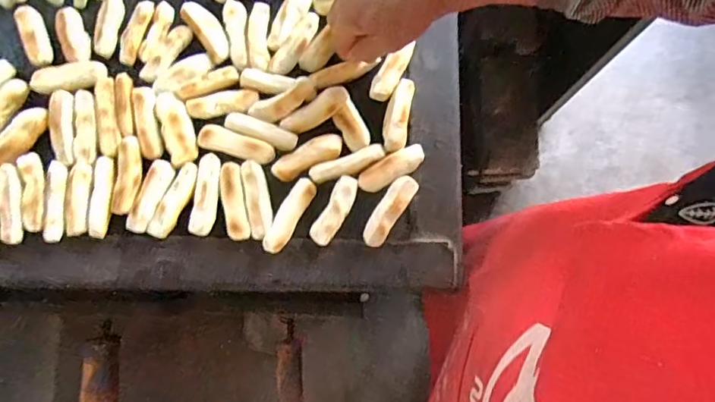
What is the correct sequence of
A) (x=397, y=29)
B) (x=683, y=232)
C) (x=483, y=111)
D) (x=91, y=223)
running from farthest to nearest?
(x=483, y=111)
(x=91, y=223)
(x=397, y=29)
(x=683, y=232)

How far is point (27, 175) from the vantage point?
1.510 feet

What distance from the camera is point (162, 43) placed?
1.568 feet

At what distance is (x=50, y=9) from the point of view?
1.635 feet

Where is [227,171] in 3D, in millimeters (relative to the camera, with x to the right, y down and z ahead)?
(-118, -26, 453)

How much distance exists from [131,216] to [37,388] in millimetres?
1153

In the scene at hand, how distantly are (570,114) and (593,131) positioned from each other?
7.5cm

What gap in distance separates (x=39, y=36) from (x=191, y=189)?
0.730ft

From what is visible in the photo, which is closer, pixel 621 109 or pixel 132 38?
pixel 132 38

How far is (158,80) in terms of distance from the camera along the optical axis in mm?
473

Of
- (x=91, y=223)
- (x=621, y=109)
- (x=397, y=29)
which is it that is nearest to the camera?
(x=397, y=29)

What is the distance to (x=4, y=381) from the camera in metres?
1.255

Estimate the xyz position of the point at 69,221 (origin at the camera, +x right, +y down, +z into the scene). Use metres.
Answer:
(-0.259, 0.018, 0.450)

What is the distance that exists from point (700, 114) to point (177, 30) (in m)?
1.330

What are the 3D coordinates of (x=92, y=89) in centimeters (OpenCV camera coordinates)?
(-25.1, -10.6, 47.4)

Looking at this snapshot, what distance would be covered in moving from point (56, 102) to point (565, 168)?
117.5 centimetres

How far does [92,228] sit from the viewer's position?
447 millimetres

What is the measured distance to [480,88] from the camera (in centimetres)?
105.1

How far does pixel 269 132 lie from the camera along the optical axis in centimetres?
46.2

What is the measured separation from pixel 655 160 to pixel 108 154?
1.275m

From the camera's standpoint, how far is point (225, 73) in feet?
1.557

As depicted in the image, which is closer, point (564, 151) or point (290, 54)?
point (290, 54)

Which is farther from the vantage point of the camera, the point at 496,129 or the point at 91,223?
the point at 496,129
